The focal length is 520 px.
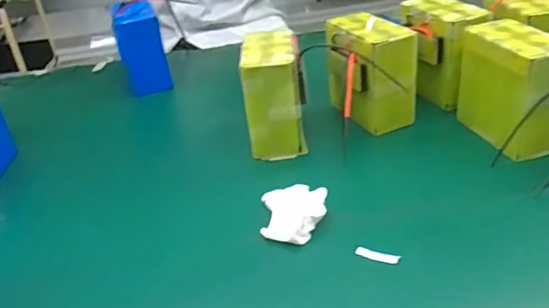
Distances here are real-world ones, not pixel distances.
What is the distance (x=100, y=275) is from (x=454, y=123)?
1.783 ft

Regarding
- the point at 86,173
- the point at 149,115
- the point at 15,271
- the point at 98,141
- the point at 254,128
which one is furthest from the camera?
the point at 149,115

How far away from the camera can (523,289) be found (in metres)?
0.503

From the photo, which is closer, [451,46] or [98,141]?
[451,46]

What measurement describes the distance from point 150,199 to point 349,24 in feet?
1.276

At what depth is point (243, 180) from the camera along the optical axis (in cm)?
75.9

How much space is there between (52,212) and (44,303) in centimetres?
17.0

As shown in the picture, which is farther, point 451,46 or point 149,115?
point 149,115

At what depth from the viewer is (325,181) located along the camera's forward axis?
2.298ft

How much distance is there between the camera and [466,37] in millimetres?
703

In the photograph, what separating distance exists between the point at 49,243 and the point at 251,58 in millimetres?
352

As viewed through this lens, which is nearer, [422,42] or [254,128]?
[254,128]

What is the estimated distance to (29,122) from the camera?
0.932 m

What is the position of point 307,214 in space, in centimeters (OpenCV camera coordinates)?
(3.8, 6.9, 58.8)

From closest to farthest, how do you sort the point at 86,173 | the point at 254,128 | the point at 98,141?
the point at 254,128
the point at 86,173
the point at 98,141

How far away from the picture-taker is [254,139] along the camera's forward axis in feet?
2.381

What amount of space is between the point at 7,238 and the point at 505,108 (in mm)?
655

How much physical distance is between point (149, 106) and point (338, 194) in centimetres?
54.3

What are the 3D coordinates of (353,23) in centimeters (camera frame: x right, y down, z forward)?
(11.9, -19.7, 77.5)

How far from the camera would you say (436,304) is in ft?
1.632

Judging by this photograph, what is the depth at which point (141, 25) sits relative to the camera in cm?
91.5

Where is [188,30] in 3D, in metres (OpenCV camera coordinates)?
(-0.206, -0.295, 1.231)

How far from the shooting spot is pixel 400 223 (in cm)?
59.5
